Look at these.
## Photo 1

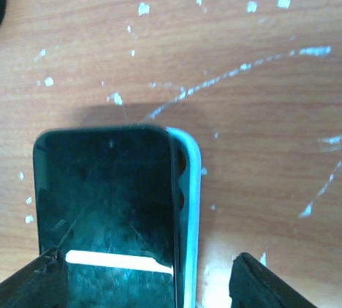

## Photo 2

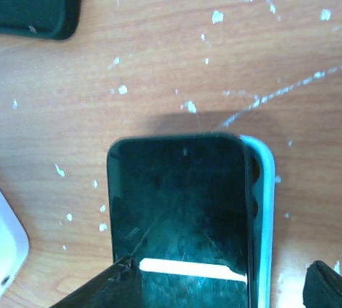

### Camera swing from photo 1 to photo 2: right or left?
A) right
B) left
B)

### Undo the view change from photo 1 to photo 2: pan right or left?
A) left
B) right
B)

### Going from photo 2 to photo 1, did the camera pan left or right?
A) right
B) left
A)

